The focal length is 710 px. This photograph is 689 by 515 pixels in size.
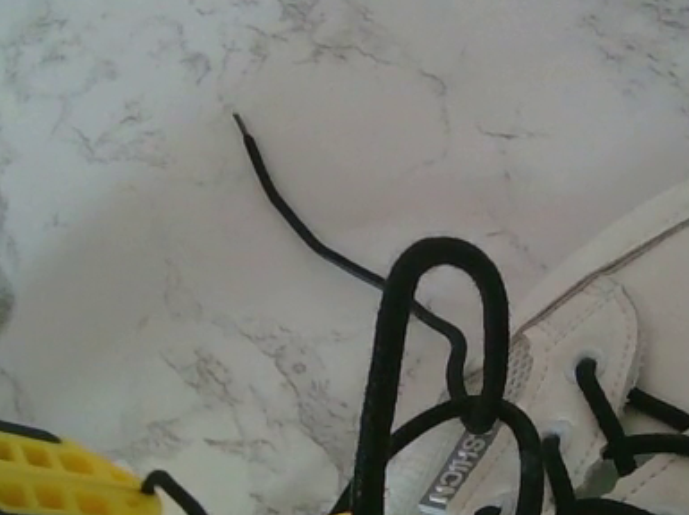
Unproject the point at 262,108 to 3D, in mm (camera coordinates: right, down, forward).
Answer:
(-36, -65, 313)

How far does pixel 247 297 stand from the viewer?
0.27 m

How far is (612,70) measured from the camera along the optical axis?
9.44 inches

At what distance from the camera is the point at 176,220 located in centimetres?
30.2

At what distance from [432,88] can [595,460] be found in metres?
0.16

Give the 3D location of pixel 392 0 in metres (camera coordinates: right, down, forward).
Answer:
(0.021, -0.111, 0.308)

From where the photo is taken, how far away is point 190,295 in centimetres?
27.8

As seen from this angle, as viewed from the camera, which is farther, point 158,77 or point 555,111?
point 158,77

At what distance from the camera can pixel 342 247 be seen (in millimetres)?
256

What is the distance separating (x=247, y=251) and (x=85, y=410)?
89 millimetres

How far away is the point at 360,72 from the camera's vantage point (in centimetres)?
29.5

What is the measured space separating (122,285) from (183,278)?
0.105 feet

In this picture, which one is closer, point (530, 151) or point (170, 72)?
point (530, 151)

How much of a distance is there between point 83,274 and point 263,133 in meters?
0.10

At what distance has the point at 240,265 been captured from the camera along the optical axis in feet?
0.90

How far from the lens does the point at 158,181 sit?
1.052 feet

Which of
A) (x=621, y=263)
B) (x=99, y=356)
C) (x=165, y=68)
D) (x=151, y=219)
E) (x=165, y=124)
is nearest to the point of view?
(x=621, y=263)

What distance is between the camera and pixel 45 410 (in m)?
0.28

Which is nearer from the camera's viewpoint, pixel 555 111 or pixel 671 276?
pixel 671 276

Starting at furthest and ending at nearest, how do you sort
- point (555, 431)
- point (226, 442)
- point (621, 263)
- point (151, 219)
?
point (151, 219) → point (226, 442) → point (621, 263) → point (555, 431)

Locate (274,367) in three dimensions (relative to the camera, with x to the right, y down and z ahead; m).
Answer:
(-0.024, 0.038, 0.244)

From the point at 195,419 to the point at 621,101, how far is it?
0.597ft

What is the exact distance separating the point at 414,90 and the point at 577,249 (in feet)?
0.32
